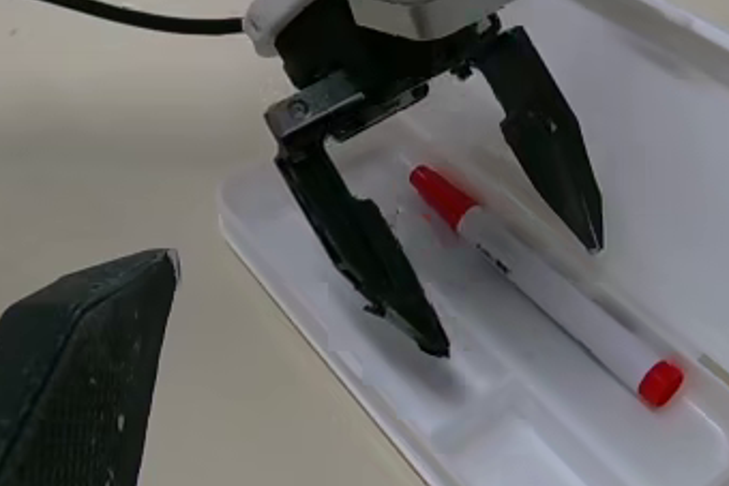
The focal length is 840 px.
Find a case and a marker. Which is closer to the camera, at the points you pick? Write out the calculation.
Case: pixel (579, 484), depth ≈ 24.9 cm
Marker: pixel (584, 320), depth ≈ 28.7 cm
Compare the depths: 24.9 < 28.7
Closer to the camera: case
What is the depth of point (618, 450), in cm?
25.6
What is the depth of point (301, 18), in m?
0.241
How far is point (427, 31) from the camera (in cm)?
20.1
